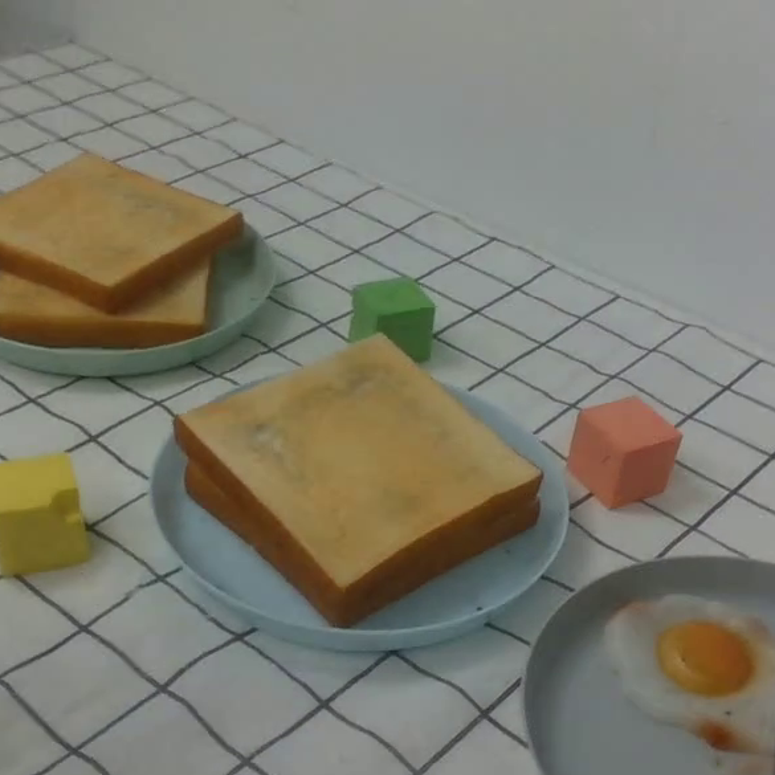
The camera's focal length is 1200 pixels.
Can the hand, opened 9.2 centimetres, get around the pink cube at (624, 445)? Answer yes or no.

yes

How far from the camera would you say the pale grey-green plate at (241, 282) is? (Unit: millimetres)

Maybe 692 millimetres.

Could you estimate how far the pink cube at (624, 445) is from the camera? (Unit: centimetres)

54.9 centimetres from the camera.

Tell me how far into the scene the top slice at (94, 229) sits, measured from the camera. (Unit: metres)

0.668 metres or so.

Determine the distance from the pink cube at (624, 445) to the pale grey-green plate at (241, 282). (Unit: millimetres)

Estimated: 259 millimetres.

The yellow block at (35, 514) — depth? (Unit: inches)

19.2 inches from the camera.

